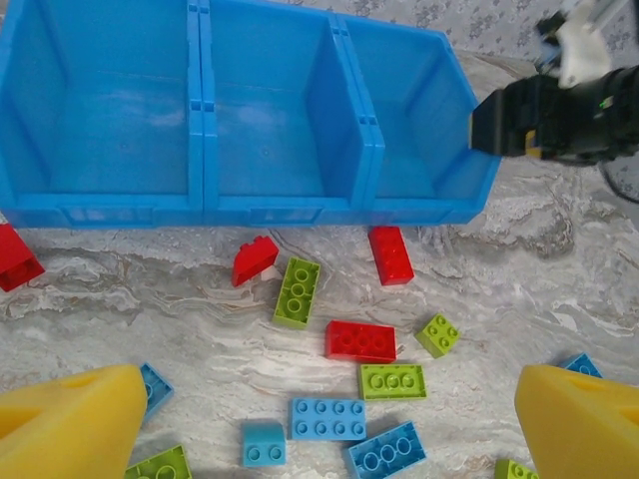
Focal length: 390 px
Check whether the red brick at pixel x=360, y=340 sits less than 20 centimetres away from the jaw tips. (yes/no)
No.
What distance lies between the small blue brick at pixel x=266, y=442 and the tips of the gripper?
Roughly 23.7 centimetres.
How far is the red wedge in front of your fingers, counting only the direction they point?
Roughly 24.9 centimetres.
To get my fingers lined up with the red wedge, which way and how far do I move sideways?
6.8 centimetres to the left.
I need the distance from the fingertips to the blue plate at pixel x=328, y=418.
Roughly 25.7 centimetres.
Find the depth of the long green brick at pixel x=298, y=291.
Roughly 37.8 centimetres.
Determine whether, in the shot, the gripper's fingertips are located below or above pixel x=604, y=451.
Above.
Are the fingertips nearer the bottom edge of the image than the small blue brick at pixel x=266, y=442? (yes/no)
No.
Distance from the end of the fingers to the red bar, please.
Roughly 33.9 centimetres.
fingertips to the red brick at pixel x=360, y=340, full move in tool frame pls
3.0 centimetres to the right, then 17.0 centimetres down, then 22.1 centimetres forward.
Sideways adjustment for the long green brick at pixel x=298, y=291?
3.0 centimetres to the left.
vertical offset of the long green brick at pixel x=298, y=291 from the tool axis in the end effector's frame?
13.6 centimetres down.
